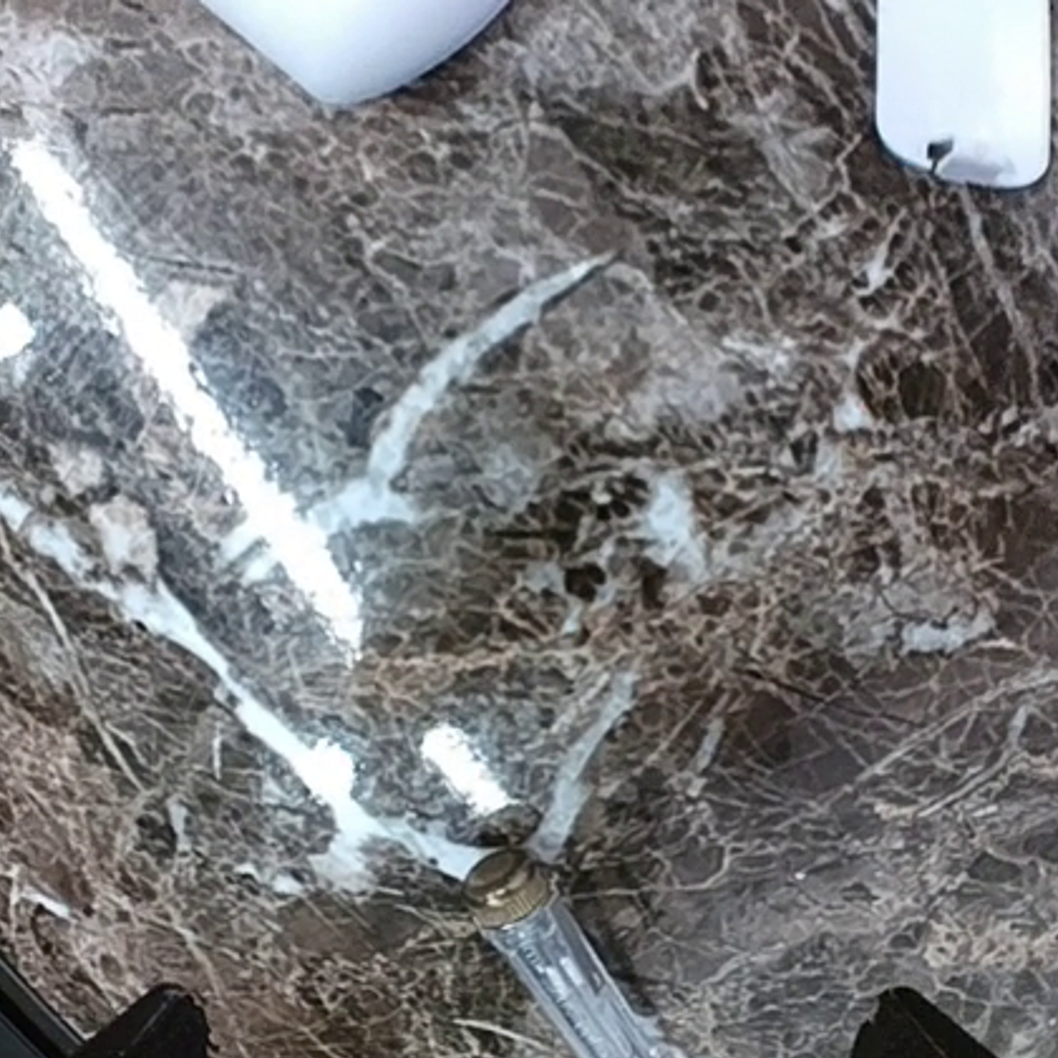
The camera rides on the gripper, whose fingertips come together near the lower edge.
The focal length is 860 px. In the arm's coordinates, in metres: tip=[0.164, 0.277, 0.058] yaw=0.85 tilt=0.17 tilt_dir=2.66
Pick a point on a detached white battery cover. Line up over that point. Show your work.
Detached white battery cover: at (963, 64)
Where the gripper would land: (546, 863)
Offset right in the picture ≈ 0.060 m
Offset up in the picture ≈ 0.123 m
Picture right, in the arm's axes = (cos(yaw), sin(yaw)) = (cos(0.85), sin(0.85)) = (0.660, 0.751)
Picture up, in the arm's axes = (-sin(yaw), cos(yaw)) = (-0.751, 0.660)
Move = offset right × picture right + offset up × picture up = 0.060 × (0.660, 0.751) + 0.123 × (-0.751, 0.660) = (-0.053, 0.126) m
Target = tip + move = (0.164, 0.277) + (-0.053, 0.126) = (0.111, 0.403) m
Length of the move = √((-0.053)² + 0.126²) = 0.137 m
Lined up to begin with (within 0.02 m)? 0.137 ≥ 0.02, so no
